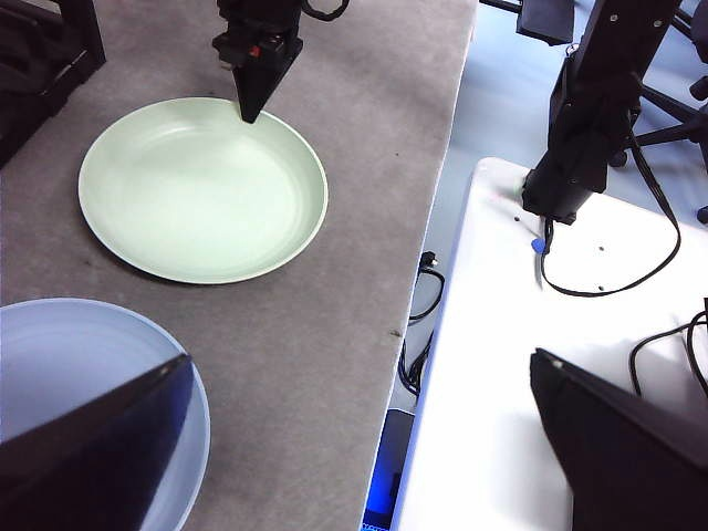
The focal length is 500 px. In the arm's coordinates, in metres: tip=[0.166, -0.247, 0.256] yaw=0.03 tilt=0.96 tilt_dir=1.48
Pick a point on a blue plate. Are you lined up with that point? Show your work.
Blue plate: pixel (68, 365)
Spot straight below the gripper: (299, 510)
Gap right in the picture ≈ -0.165 m
Gap up in the picture ≈ 0.085 m
Picture right, in the arm's axes = (cos(yaw), sin(yaw)) = (cos(0.03), sin(0.03)) = (1.000, 0.030)
Picture up, in the arm's axes = (-sin(yaw), cos(yaw)) = (-0.030, 1.000)
Move = gap right × picture right + gap up × picture up = -0.165 × (1.000, 0.030) + 0.085 × (-0.030, 1.000) = (-0.168, 0.080) m
New position = tip + move = (0.166, -0.247) + (-0.168, 0.080) = (-0.002, -0.167) m
Length of the move = √((-0.168)² + 0.080²) = 0.186 m
Lined up (within 0.02 m)? 0.186 ≥ 0.02, so no
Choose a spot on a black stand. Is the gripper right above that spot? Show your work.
Black stand: pixel (575, 133)
Spot straight below the gripper: (299, 510)
Gap right in the picture ≈ 0.214 m
Gap up in the picture ≈ 0.292 m
Picture right, in the arm's axes = (cos(yaw), sin(yaw)) = (cos(0.03), sin(0.03)) = (1.000, 0.030)
Picture up, in the arm's axes = (-sin(yaw), cos(yaw)) = (-0.030, 1.000)
Move = gap right × picture right + gap up × picture up = 0.214 × (1.000, 0.030) + 0.292 × (-0.030, 1.000) = (0.205, 0.298) m
New position = tip + move = (0.166, -0.247) + (0.205, 0.298) = (0.371, 0.051) m
Length of the move = √(0.205² + 0.298²) = 0.362 m
Lined up (within 0.02 m)? 0.362 ≥ 0.02, so no
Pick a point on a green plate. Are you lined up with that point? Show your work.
Green plate: pixel (199, 188)
Spot straight below the gripper: (299, 510)
Gap right in the picture ≈ -0.108 m
Gap up in the picture ≈ 0.257 m
Picture right, in the arm's axes = (cos(yaw), sin(yaw)) = (cos(0.03), sin(0.03)) = (1.000, 0.030)
Picture up, in the arm's axes = (-sin(yaw), cos(yaw)) = (-0.030, 1.000)
Move = gap right × picture right + gap up × picture up = -0.108 × (1.000, 0.030) + 0.257 × (-0.030, 1.000) = (-0.116, 0.254) m
New position = tip + move = (0.166, -0.247) + (-0.116, 0.254) = (0.050, 0.007) m
Length of the move = √((-0.116)² + 0.254²) = 0.279 m
Lined up (within 0.02 m)? 0.279 ≥ 0.02, so no
